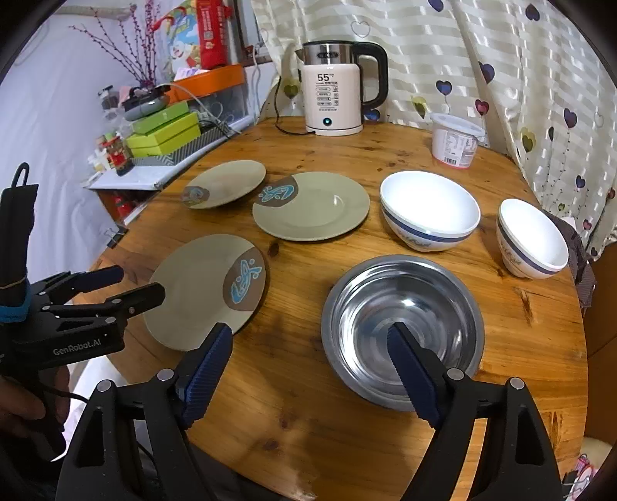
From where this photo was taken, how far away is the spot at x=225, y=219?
32.4 centimeters
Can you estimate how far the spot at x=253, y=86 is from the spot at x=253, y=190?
61.2 centimeters
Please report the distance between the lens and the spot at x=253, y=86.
66.9 centimeters
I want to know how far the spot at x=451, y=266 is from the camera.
23.1 centimeters
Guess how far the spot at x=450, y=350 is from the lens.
16.0 centimeters
